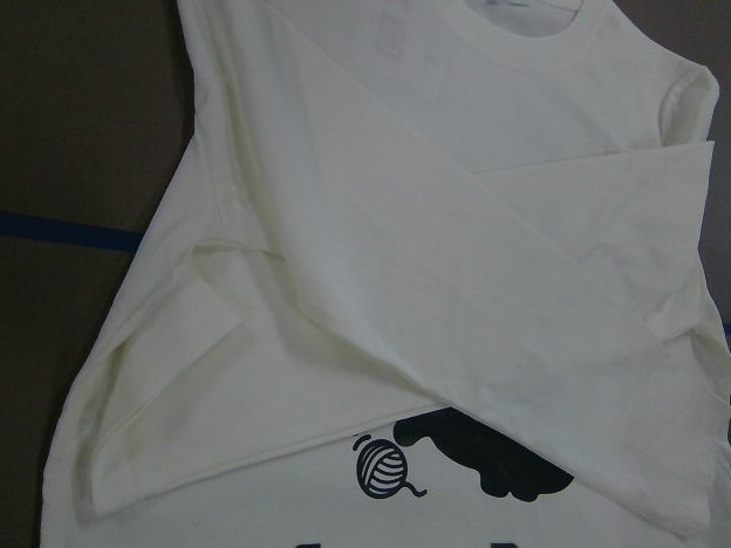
How far away does the point at (489, 203) sit from the point where this was shot, in centimeters? A rough figure will do.
around 36 centimeters

Work out how far the point at (301, 66) is from the camera's viewpoint. In centimeters, please. A rough figure will do.
around 31 centimeters

What's the range from the camera to the point at (396, 365), in centimeters? A rough figure will do.
around 30 centimeters

what depth is the point at (458, 390) at
In centimeters, please. A rough figure will do.
around 33 centimeters

distance from camera to the point at (507, 497), in centimeters? A rough figure will do.
around 34 centimeters

What's the range from the camera to the point at (339, 271), in centimeters? A rough figure will do.
around 30 centimeters

